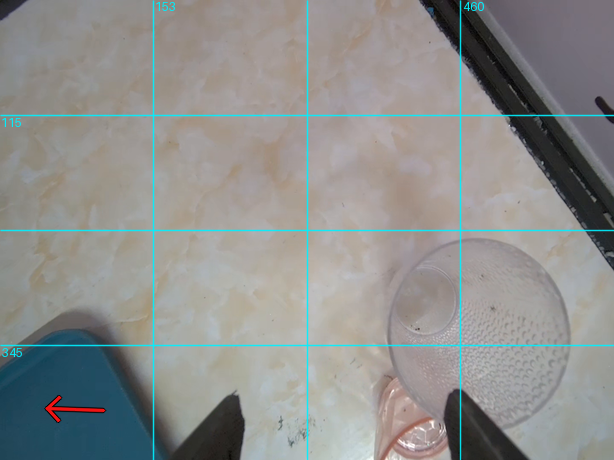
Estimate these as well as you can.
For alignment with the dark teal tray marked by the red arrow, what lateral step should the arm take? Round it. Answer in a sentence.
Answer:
The TCP must translate sideways to align with the dark teal tray marked by the red arrow, by 23 cm to the left.
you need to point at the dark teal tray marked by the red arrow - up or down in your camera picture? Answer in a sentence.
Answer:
In image space, the end effector points at the dark teal tray marked by the red arrow after moving down.
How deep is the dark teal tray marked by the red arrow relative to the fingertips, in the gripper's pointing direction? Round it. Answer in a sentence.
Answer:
In the pointing direction, the distance still to close between the jaws and the dark teal tray marked by the red arrow is 8 cm.
